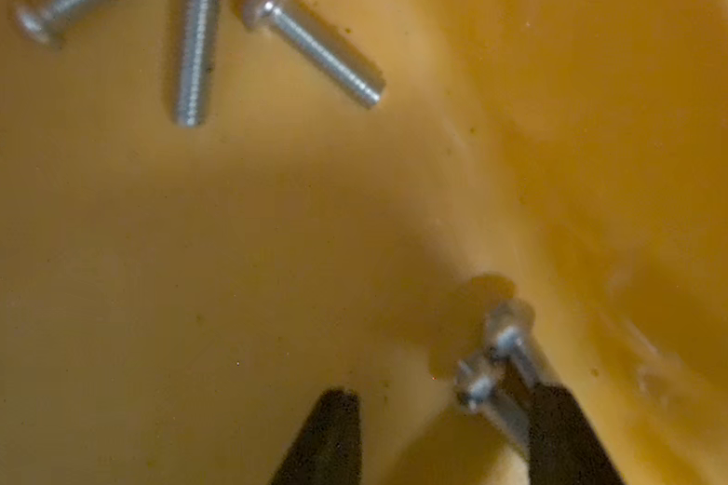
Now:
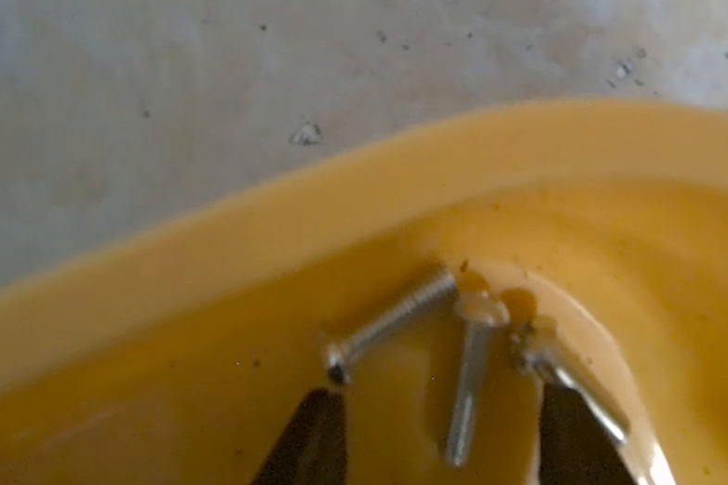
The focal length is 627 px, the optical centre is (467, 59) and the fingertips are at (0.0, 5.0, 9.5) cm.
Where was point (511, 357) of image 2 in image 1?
[242, 16]
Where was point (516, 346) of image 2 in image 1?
[241, 2]
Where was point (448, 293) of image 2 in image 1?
out of view
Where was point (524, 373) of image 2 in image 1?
[258, 32]
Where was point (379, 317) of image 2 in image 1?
out of view
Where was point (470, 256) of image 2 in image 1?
out of view
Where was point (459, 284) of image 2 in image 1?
out of view
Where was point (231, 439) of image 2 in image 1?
out of view
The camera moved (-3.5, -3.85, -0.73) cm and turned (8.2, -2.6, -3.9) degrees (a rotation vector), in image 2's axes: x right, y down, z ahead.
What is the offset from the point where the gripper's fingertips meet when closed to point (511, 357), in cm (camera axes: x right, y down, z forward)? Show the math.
Same point in image 1: (242, 16)
Lens distortion: small, but non-square pixels can throw off triangulation
Depth by eye ≈ 10.0 cm
Right of the camera ≈ 0.7 cm
Down from the camera ≈ 4.5 cm
Offset = (right, down, depth) − fingertips = (0.7, 4.5, 10.0) − (0.0, 5.0, 9.5) = (0.7, -0.5, 0.5) cm
Between the fingers? maybe
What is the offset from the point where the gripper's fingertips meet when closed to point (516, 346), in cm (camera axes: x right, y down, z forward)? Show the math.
Same point in image 1: (241, 2)
Lens distortion: small, but non-square pixels can throw off triangulation
Depth by eye ≈ 9.9 cm
Right of the camera ≈ 0.8 cm
Down from the camera ≈ 4.3 cm
Offset = (right, down, depth) − fingertips = (0.8, 4.3, 9.9) − (0.0, 5.0, 9.5) = (0.8, -0.7, 0.4) cm
Between the fingers? maybe
